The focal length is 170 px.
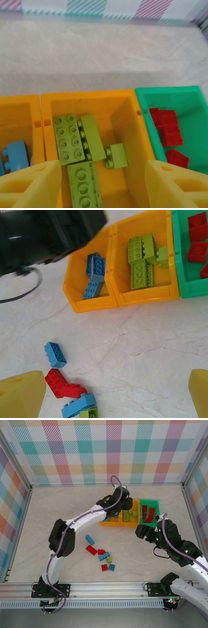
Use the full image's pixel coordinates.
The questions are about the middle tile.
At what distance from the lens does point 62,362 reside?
405 mm

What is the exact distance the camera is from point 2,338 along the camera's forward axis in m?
0.605

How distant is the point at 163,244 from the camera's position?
0.369 m

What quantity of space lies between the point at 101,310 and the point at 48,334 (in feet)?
0.587

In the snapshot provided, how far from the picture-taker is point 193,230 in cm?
30.5

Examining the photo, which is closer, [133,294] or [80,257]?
[133,294]

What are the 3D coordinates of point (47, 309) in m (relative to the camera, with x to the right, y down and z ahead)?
(-0.170, -0.012, 0.523)

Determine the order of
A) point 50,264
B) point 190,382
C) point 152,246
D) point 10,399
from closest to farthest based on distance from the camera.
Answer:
point 10,399 < point 190,382 < point 152,246 < point 50,264

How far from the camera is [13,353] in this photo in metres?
0.542

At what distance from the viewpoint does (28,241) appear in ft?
0.582

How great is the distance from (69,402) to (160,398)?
18.0cm

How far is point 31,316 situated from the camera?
0.558m

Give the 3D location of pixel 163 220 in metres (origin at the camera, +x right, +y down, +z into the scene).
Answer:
(0.121, -0.189, 0.334)

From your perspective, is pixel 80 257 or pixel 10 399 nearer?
pixel 10 399

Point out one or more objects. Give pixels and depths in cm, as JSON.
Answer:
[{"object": "containers", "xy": [144, 299], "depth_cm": 32.2}]

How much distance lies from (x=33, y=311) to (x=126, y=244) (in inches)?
14.23

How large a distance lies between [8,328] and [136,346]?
476 millimetres

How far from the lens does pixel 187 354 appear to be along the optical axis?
281 millimetres
